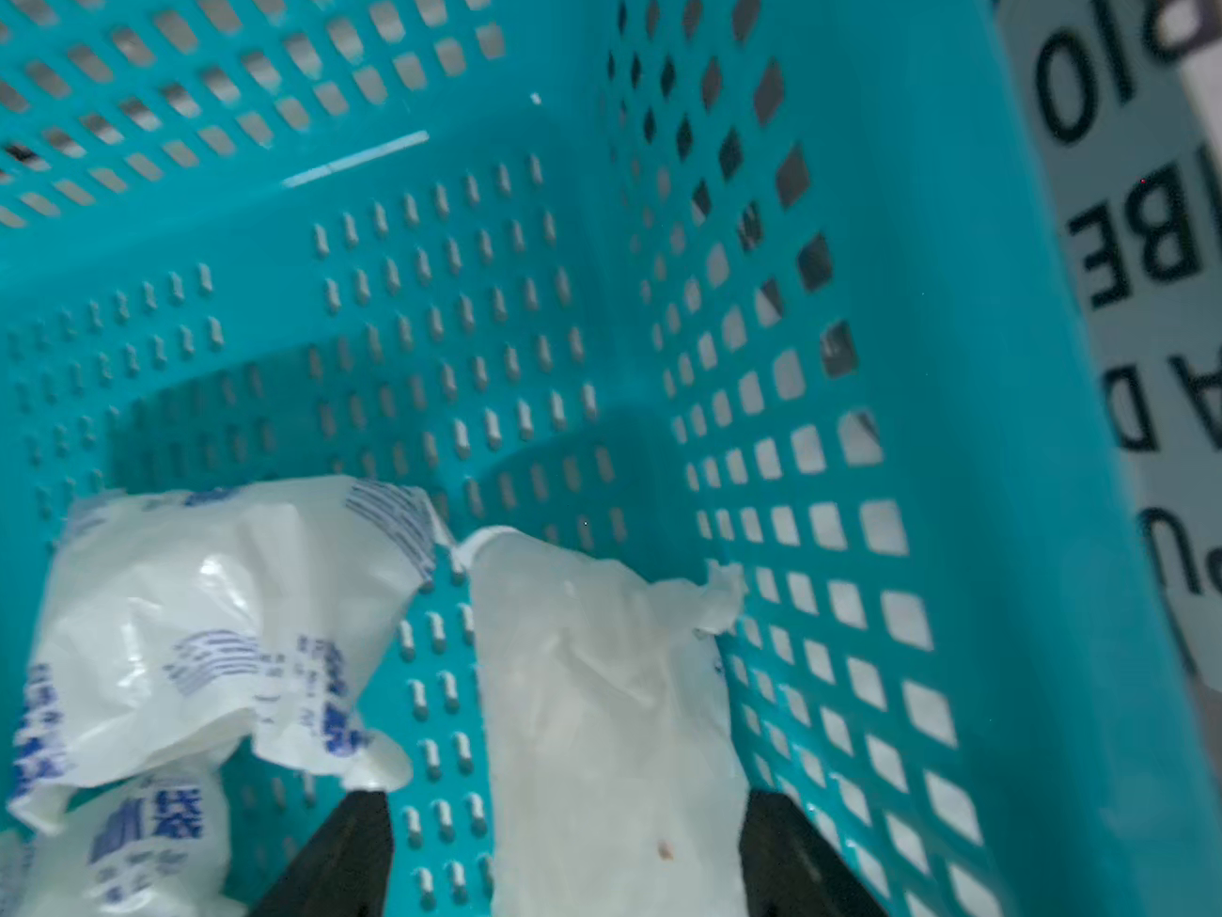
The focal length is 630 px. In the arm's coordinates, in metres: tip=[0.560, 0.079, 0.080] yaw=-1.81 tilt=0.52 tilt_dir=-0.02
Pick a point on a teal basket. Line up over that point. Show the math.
Teal basket: pixel (558, 216)
Going straight down, the gripper lands at: (575, 759)
Offset right in the picture ≈ -0.008 m
Offset up in the picture ≈ 0.113 m
Picture right, in the arm's axes = (cos(yaw), sin(yaw)) = (cos(-1.81), sin(-1.81)) = (-0.237, -0.972)
Picture up, in the arm's axes = (-sin(yaw), cos(yaw)) = (0.972, -0.237)
Move = offset right × picture right + offset up × picture up = -0.008 × (-0.237, -0.972) + 0.113 × (0.972, -0.237) = (0.112, -0.019) m
Goal = tip + move = (0.560, 0.079) + (0.112, -0.019) = (0.672, 0.060) m
Length of the move = √(0.112² + (-0.019)²) = 0.114 m
Already lined up (within 0.02 m)? 0.114 ≥ 0.02, so no
